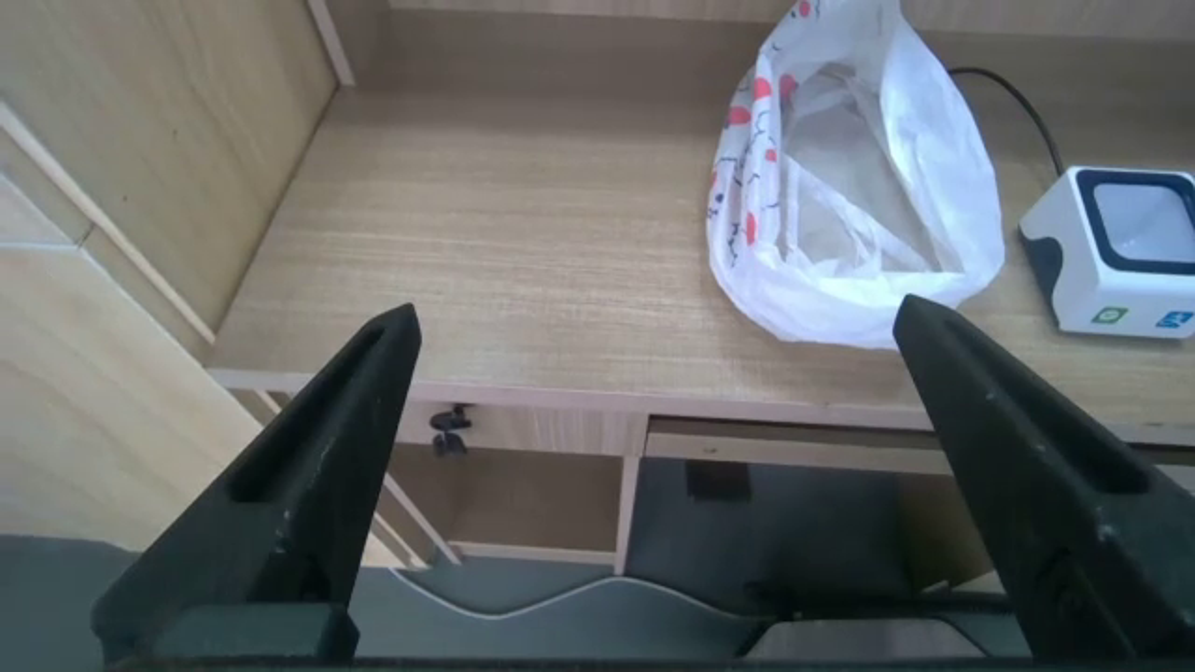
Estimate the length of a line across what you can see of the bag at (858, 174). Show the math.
Real span ≈ 20.5 cm
Edge pixels: (714, 174), (994, 174)
Span in the image = 994 − 714 = 280 px
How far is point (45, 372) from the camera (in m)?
0.472
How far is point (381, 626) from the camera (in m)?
1.001
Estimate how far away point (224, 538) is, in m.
0.074
